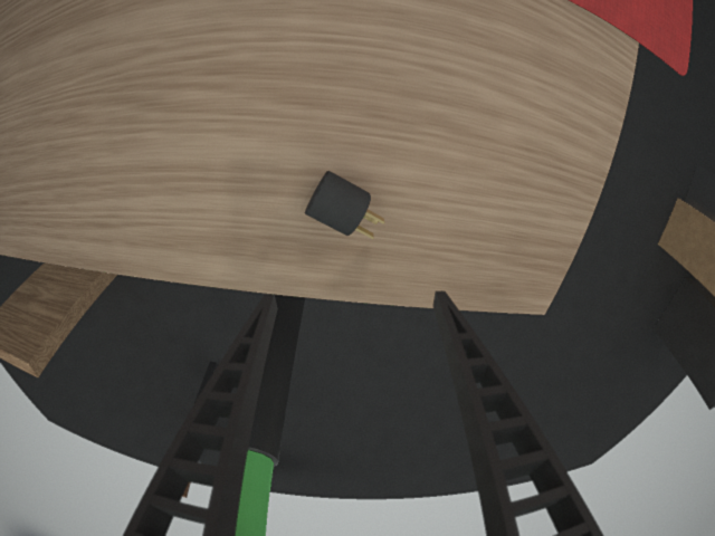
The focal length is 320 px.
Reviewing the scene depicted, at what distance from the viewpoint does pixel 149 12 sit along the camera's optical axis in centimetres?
13.0

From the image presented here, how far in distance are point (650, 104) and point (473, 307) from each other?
1.575 m

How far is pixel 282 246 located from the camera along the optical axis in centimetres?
23.4

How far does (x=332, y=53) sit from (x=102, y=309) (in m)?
2.070

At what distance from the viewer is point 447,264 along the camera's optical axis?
0.244 metres

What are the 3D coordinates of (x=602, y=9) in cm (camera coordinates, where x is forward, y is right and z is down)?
(12.3, 17.7, -18.7)

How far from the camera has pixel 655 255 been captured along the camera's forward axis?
1.304m

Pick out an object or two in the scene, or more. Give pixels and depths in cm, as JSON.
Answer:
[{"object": "charger", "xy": [341, 206], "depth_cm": 18.4}]

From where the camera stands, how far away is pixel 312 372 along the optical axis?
172.2 centimetres

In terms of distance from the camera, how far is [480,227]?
0.743 ft

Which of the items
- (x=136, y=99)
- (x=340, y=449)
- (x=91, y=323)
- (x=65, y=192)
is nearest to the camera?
(x=136, y=99)

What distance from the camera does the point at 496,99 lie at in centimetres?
17.4

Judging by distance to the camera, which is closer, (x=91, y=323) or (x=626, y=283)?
(x=626, y=283)

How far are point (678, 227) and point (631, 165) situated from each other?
1.846ft

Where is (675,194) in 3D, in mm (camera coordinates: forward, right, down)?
(1087, 1765, -406)

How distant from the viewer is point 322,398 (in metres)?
1.871

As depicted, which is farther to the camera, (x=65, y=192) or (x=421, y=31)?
(x=65, y=192)

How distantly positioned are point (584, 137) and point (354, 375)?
5.657 feet
